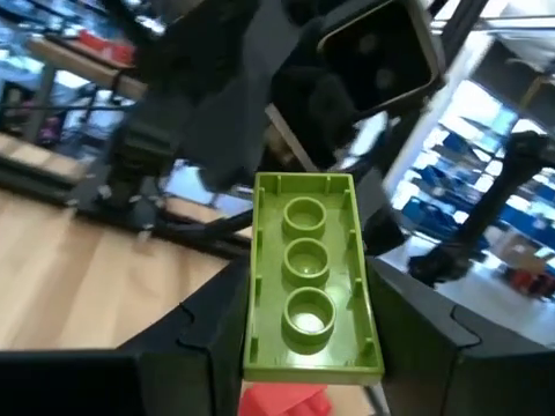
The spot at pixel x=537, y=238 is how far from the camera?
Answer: around 497.0 cm
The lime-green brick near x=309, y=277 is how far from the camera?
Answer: around 9.9 cm
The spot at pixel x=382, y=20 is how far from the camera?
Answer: around 15.6 cm
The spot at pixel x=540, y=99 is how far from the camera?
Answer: around 425.1 cm
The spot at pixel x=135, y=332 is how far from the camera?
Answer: around 39.2 cm
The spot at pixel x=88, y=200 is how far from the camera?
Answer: around 54.1 cm
